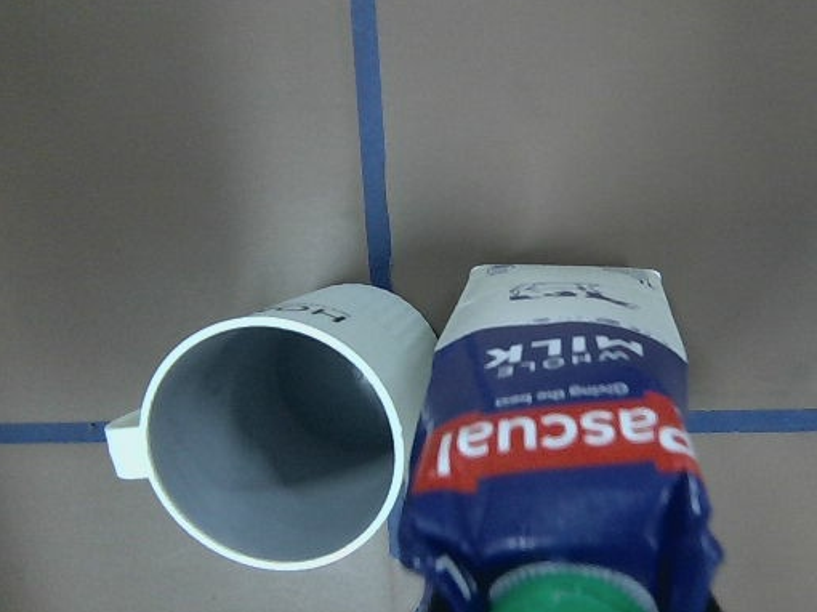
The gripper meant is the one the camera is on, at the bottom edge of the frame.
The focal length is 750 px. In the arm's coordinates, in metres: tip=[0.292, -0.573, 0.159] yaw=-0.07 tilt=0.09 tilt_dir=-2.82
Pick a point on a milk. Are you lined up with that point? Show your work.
Milk: pixel (558, 422)
Spot straight below the gripper: (572, 421)
Error right in the picture ≈ -0.001 m
Error up in the picture ≈ 0.044 m
Picture right, in the arm's axes = (cos(yaw), sin(yaw)) = (cos(-0.07), sin(-0.07)) = (0.998, -0.070)
Picture up, in the arm's axes = (-sin(yaw), cos(yaw)) = (0.070, 0.998)
Move = error right × picture right + error up × picture up = -0.001 × (0.998, -0.070) + 0.044 × (0.070, 0.998) = (0.002, 0.044) m
Target = tip + move = (0.292, -0.573) + (0.002, 0.044) = (0.294, -0.529) m
Distance to move = √(0.002² + 0.044²) = 0.044 m
Lined up (within 0.02 m)? 0.044 ≥ 0.02, so no
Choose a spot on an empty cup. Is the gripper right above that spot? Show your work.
Empty cup: pixel (268, 438)
Spot straight below the gripper: (572, 421)
Error right in the picture ≈ -0.121 m
Error up in the picture ≈ 0.002 m
Picture right, in the arm's axes = (cos(yaw), sin(yaw)) = (cos(-0.07), sin(-0.07)) = (0.998, -0.070)
Picture up, in the arm's axes = (-sin(yaw), cos(yaw)) = (0.070, 0.998)
Move = error right × picture right + error up × picture up = -0.121 × (0.998, -0.070) + 0.002 × (0.070, 0.998) = (-0.121, 0.010) m
Target = tip + move = (0.292, -0.573) + (-0.121, 0.010) = (0.171, -0.563) m
Distance to move = √((-0.121)² + 0.010²) = 0.121 m
Lined up (within 0.02 m)? 0.121 ≥ 0.02, so no
